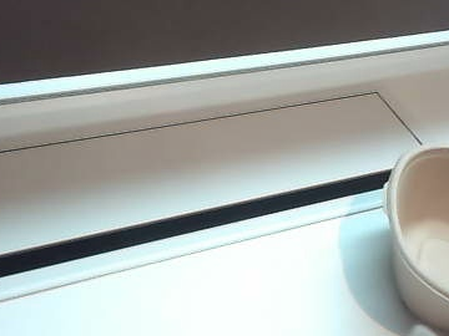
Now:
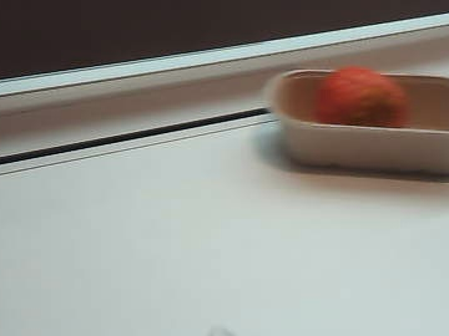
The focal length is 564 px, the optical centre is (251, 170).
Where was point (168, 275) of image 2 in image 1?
out of view
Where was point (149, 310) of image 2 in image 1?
out of view
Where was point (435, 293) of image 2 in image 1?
out of view
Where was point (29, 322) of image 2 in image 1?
out of view
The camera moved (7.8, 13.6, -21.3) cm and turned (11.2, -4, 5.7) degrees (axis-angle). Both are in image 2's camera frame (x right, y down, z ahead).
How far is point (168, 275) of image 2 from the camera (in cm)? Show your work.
Same point in image 1: out of view, so can't triangulate
Estimated depth ≈ 36.8 cm
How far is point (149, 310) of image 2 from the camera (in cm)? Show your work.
Same point in image 1: out of view, so can't triangulate
Estimated depth ≈ 34.3 cm
